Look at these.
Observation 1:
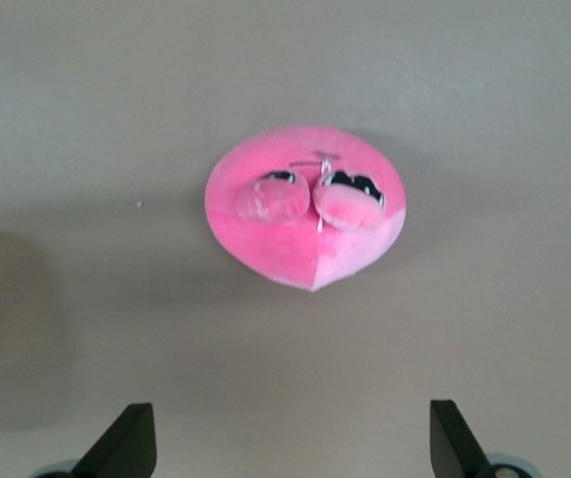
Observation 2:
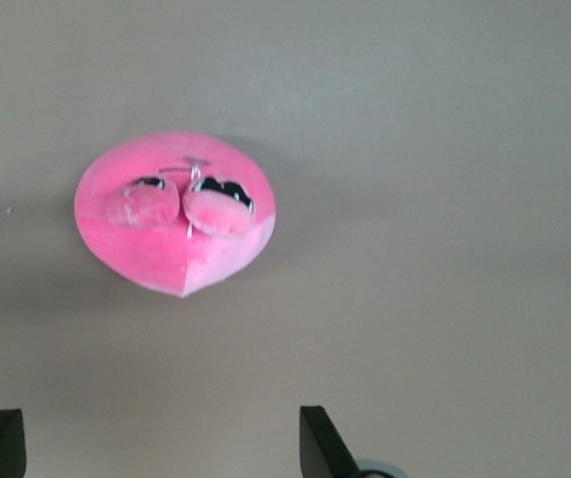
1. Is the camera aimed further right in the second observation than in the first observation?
yes
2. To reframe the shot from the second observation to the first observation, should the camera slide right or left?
left
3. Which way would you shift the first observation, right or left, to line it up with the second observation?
left
